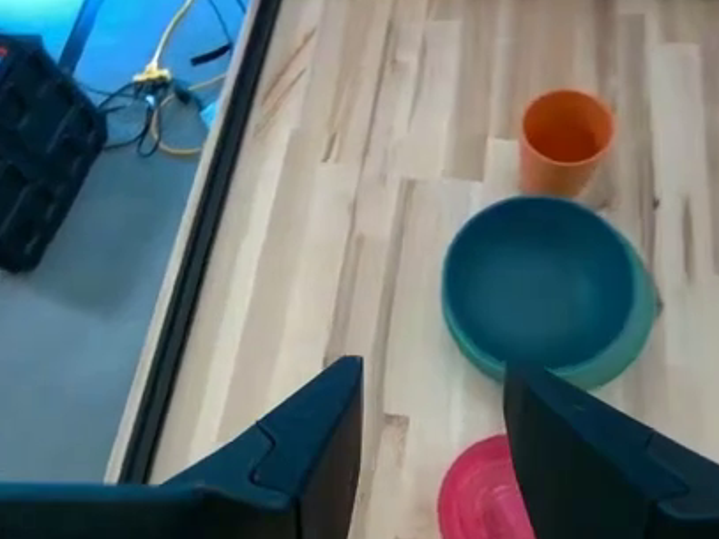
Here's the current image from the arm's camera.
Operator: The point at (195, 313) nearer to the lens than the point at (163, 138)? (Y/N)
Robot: Y
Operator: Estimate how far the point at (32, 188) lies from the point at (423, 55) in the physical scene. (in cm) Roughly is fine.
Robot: ~126 centimeters
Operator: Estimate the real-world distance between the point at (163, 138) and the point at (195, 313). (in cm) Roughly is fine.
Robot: ~128 centimeters
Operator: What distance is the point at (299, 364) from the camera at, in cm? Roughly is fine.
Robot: ~54 centimeters
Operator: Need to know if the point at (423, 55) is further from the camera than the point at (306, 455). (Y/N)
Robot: Y
